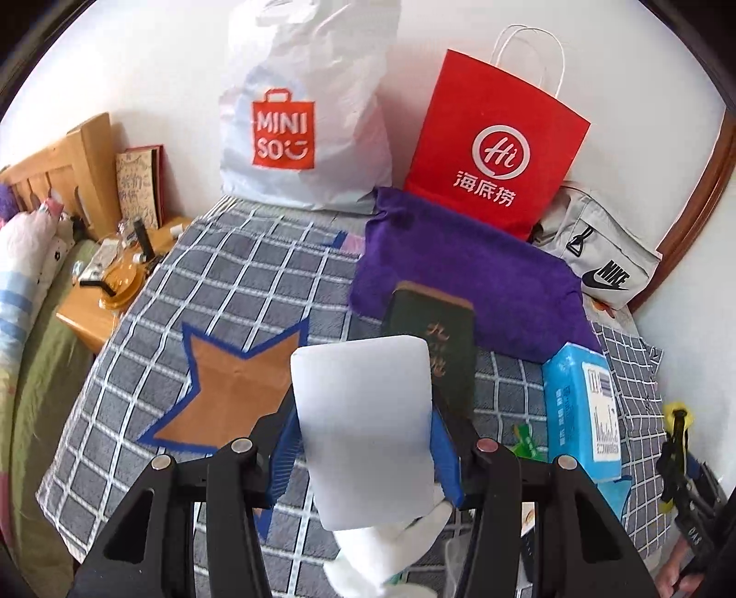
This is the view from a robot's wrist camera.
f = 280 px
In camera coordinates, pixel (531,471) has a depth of 66 millimeters.
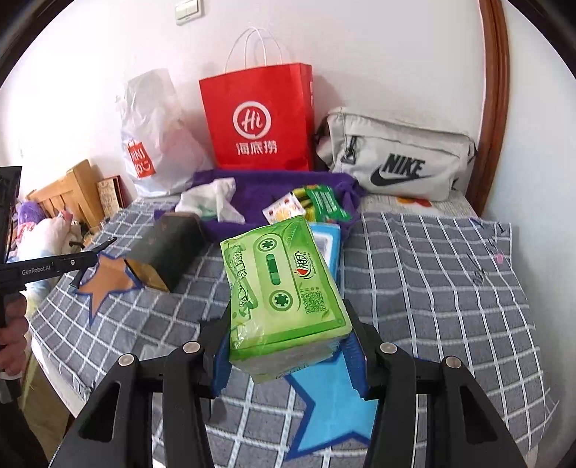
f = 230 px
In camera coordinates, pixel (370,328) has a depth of 87 millimeters.
